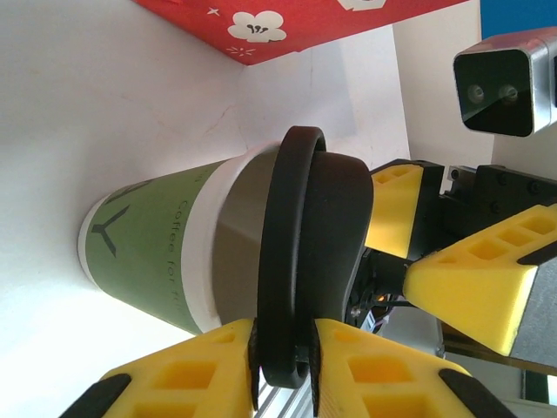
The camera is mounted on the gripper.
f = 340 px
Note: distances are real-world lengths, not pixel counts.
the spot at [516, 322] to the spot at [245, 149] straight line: 22 centimeters.
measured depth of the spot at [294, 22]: 20 centimeters.
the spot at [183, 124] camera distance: 23 centimeters.
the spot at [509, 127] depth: 16 centimeters.
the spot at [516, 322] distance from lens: 11 centimeters.
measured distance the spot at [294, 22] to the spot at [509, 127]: 13 centimeters.
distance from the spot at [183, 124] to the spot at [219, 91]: 5 centimeters.
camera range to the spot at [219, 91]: 26 centimeters.
